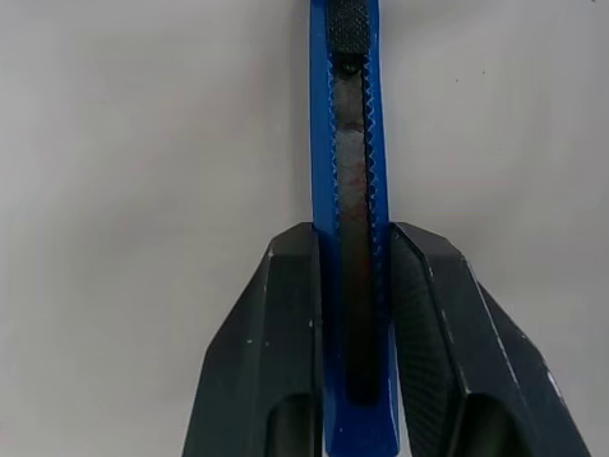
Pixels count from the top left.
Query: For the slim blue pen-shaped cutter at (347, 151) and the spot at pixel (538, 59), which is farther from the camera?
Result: spot at pixel (538, 59)
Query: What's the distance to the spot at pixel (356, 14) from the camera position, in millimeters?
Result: 101
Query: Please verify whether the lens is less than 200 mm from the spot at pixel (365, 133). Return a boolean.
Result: True
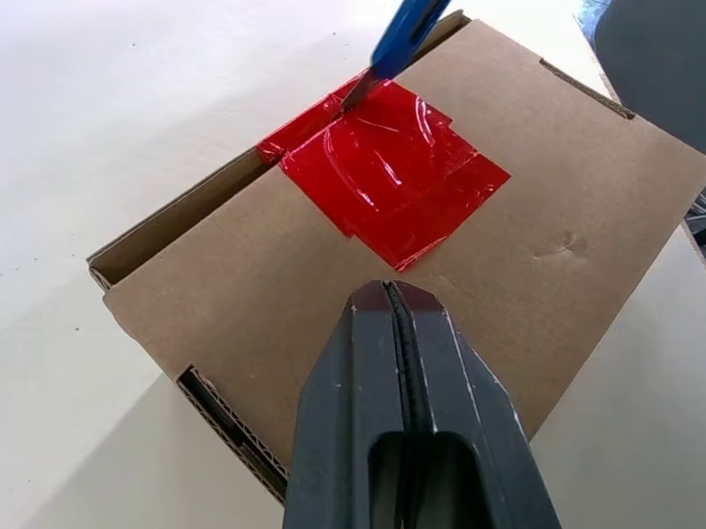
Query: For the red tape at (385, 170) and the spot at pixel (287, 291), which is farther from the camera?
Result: red tape at (385, 170)
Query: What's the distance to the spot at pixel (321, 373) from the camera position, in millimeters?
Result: 67
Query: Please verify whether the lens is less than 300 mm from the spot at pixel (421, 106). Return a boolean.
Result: True
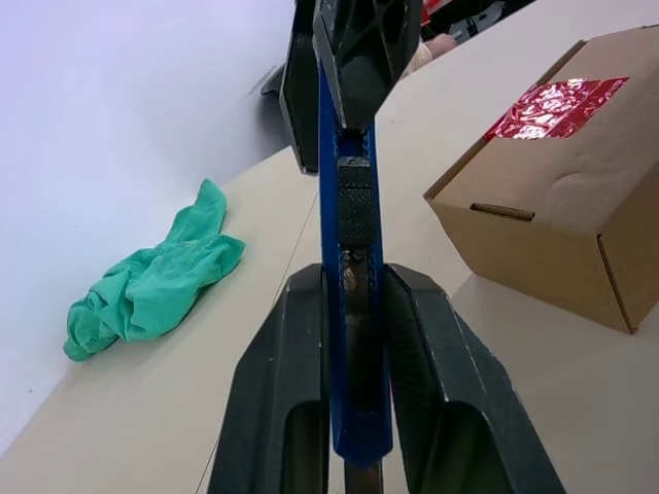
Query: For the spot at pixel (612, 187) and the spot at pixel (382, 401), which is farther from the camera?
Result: spot at pixel (612, 187)
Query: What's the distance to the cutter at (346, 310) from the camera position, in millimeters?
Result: 89
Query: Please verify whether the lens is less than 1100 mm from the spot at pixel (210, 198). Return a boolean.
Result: True
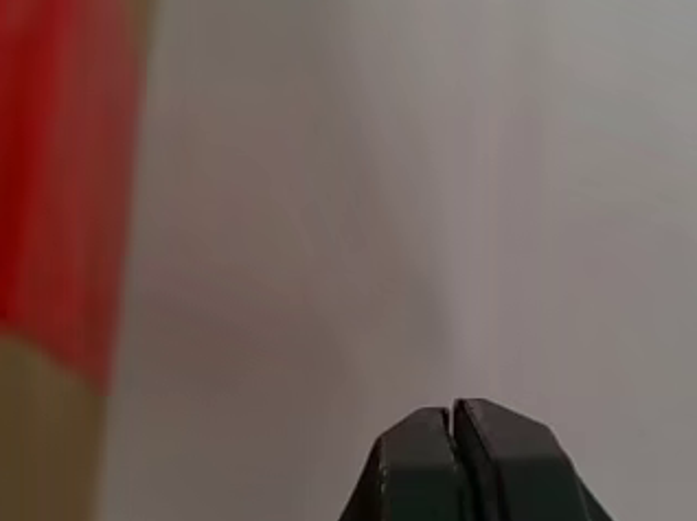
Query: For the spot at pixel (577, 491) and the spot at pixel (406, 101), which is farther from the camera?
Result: spot at pixel (406, 101)
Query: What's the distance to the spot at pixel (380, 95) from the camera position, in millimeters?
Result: 136
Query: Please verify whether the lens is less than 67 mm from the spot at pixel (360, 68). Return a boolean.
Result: False
